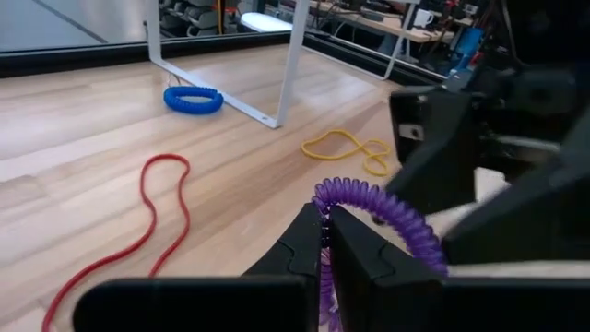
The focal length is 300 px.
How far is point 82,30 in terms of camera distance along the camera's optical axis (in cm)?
269.1

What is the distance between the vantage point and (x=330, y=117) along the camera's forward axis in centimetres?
35.4

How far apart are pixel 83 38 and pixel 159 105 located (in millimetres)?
3008

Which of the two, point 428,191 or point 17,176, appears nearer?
point 428,191

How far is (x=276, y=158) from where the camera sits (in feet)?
0.86

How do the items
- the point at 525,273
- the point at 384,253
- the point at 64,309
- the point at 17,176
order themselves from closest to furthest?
the point at 384,253
the point at 64,309
the point at 17,176
the point at 525,273

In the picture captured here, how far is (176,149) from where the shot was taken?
0.795 ft

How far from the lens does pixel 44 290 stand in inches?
5.32

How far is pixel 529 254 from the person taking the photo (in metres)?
0.10

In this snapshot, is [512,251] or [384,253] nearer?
[384,253]

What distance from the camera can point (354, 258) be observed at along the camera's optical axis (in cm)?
6.8

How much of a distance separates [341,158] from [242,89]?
163 millimetres

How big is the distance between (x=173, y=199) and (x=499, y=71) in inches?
8.15

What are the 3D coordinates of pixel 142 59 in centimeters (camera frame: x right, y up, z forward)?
(-19.7, 13.8, 37.6)

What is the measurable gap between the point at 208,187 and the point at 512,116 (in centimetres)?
18.7

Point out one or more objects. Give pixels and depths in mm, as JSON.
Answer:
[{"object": "purple coil", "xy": [387, 215], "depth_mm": 107}]

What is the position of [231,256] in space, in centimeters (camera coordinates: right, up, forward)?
(-3.8, -5.0, 17.1)

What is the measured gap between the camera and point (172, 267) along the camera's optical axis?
0.16 metres
